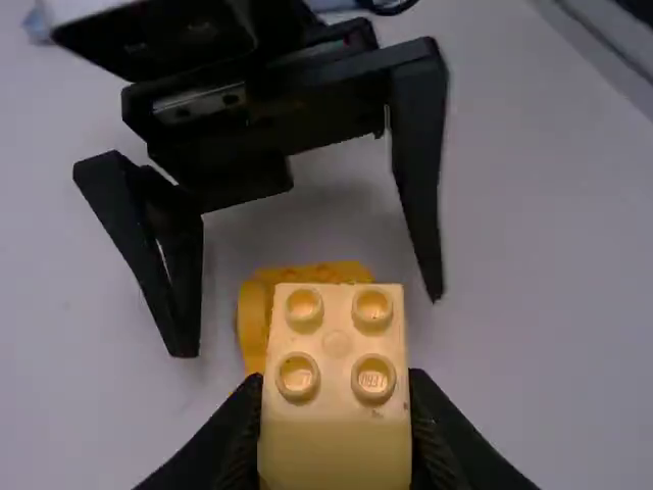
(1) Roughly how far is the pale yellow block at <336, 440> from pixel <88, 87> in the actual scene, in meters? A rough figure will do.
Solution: 0.37 m
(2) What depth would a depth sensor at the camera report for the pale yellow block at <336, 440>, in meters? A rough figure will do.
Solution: 0.08 m
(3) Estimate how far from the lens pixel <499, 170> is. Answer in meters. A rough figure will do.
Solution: 0.24 m
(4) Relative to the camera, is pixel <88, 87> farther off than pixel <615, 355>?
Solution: yes
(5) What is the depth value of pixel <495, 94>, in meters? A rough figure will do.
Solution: 0.30 m
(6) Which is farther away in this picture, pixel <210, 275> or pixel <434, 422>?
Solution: pixel <210, 275>
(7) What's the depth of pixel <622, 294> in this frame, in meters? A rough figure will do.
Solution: 0.19 m
